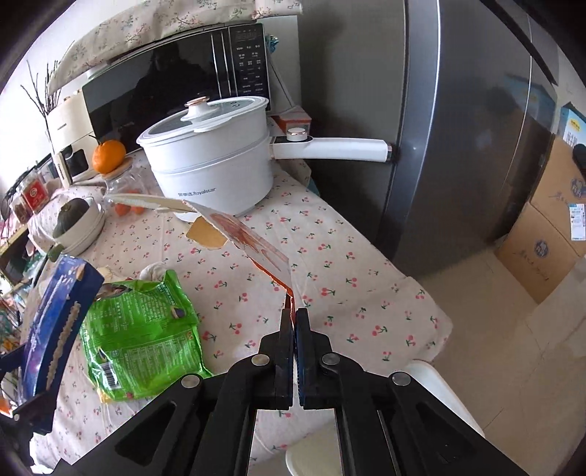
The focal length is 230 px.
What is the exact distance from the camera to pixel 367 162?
1.468 ft

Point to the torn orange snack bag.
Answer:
(249,234)

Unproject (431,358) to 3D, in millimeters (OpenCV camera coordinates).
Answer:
(181, 134, 237)

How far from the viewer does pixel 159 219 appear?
398 mm

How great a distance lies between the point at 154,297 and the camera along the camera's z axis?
0.23m

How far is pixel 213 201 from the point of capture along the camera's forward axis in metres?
0.33

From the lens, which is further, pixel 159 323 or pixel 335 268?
pixel 335 268

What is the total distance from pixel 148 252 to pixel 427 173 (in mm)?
499

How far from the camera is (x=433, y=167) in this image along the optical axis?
302 mm

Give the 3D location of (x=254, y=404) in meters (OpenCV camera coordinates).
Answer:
(-0.014, 0.050, 0.064)

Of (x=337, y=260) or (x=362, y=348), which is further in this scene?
(x=337, y=260)

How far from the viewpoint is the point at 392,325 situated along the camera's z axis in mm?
231

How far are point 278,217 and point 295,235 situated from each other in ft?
0.17

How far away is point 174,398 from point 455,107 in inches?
17.07

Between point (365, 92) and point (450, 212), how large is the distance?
1.044 feet

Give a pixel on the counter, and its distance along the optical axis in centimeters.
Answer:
[330,264], 29.8 centimeters

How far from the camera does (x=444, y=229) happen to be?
44.8cm

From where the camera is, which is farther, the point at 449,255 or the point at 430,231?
the point at 449,255

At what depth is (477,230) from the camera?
1.760 feet
